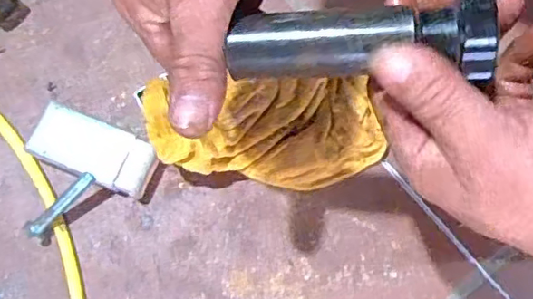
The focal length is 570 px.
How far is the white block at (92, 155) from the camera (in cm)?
42.8
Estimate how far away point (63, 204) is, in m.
0.403
